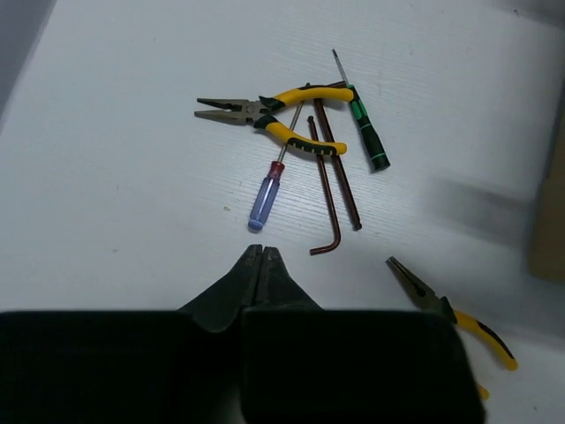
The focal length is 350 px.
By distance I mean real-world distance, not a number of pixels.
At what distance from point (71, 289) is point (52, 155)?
0.141 m

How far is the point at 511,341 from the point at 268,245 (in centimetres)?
26.9

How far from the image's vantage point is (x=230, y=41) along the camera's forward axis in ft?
1.257

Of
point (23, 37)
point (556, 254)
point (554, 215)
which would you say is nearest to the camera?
point (556, 254)

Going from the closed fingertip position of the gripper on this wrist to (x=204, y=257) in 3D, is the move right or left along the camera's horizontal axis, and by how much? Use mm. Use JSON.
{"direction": "left", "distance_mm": 67}

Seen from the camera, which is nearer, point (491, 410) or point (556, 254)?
point (556, 254)

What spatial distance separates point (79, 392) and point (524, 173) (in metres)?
0.458

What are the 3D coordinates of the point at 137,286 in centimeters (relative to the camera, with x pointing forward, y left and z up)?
(34.6, 13.9, -7.1)

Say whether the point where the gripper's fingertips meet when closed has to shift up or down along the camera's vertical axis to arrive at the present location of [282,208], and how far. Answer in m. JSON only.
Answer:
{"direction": "up", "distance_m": 0.024}

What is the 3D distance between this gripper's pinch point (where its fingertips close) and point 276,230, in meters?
0.208

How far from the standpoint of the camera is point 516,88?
39.0 centimetres

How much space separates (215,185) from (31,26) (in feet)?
0.894

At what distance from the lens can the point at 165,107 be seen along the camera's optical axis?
1.216 feet

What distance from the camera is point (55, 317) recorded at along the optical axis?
34mm

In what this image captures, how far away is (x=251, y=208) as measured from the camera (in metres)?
0.360

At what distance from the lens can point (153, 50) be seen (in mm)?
379

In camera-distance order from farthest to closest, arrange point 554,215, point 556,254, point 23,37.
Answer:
1. point 23,37
2. point 554,215
3. point 556,254

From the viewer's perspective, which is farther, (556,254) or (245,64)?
(245,64)

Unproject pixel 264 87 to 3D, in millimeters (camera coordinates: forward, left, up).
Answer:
(377, 12, 139)

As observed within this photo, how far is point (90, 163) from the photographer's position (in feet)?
1.182

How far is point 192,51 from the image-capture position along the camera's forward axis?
38.0 cm

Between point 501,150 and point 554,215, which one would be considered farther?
point 501,150

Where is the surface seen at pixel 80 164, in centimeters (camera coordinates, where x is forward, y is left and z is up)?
(36.0, 20.4, 5.3)

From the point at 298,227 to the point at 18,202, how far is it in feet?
0.953

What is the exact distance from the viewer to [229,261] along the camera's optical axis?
35.2cm

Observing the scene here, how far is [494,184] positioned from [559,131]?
0.100m

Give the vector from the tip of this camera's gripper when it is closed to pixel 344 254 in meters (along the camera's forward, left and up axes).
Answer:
(0.208, -0.076, -0.024)
